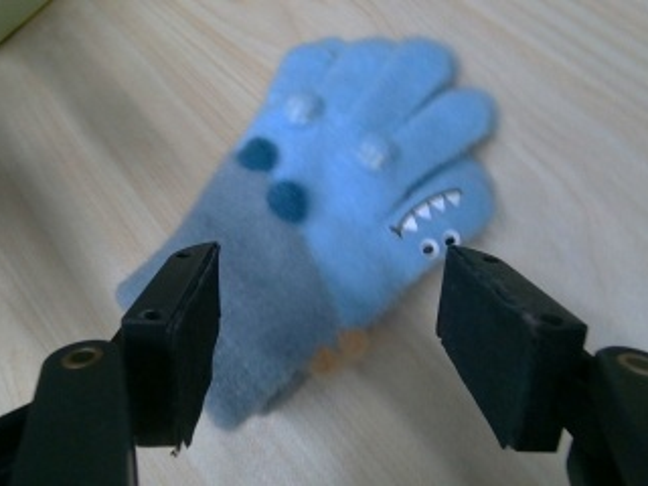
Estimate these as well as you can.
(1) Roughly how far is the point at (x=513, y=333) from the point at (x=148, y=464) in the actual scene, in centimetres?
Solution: ~13.1 cm.
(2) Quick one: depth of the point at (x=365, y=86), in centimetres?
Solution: ~15.2 cm.
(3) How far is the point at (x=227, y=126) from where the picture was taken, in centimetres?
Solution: ~17.5 cm.
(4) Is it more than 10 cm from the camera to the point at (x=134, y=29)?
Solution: Yes.
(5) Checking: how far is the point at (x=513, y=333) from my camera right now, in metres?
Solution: ~0.076 m.
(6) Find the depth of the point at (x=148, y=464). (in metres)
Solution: ~0.146 m.
